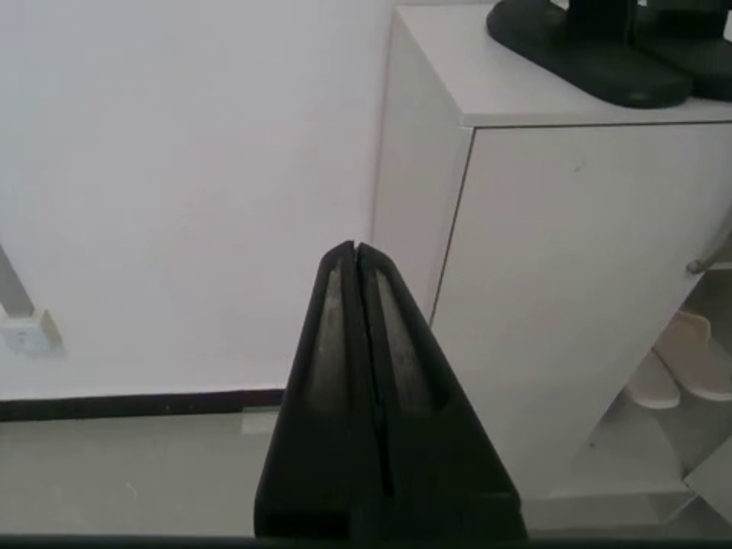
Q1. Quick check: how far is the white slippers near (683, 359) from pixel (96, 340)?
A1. 1.029 metres

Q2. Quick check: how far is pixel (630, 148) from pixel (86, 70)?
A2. 0.618 metres

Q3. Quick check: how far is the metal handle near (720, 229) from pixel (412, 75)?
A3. 0.329 metres

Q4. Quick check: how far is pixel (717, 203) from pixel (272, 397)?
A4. 0.868 metres

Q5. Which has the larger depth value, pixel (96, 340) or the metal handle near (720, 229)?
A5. pixel (96, 340)

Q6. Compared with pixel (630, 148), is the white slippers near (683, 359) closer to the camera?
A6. nope

